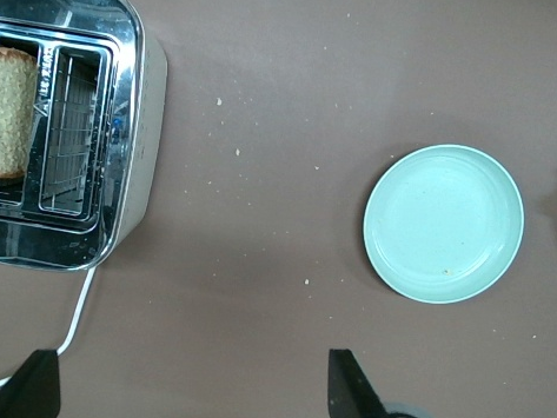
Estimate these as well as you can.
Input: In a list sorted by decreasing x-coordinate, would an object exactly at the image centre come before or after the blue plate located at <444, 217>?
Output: after
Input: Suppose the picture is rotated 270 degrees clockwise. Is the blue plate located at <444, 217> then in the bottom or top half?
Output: top
